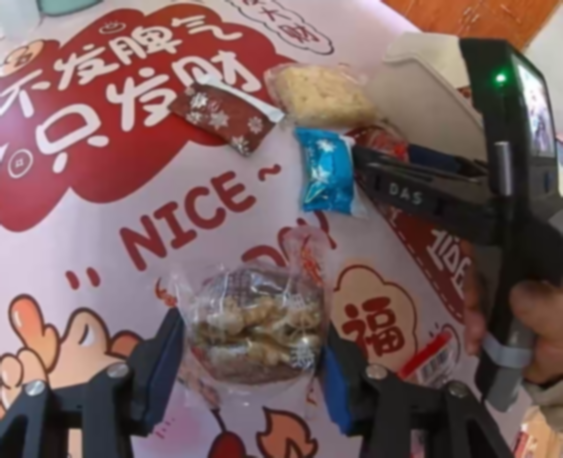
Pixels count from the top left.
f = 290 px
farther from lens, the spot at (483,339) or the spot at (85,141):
The spot at (85,141)
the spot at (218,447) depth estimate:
0.13 meters
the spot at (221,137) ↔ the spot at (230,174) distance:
0.03 meters
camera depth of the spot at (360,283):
0.20 meters
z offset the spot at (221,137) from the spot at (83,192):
0.04 meters
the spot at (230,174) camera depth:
0.20 meters
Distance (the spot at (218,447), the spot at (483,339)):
0.18 meters
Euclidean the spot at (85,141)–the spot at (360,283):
0.23 meters
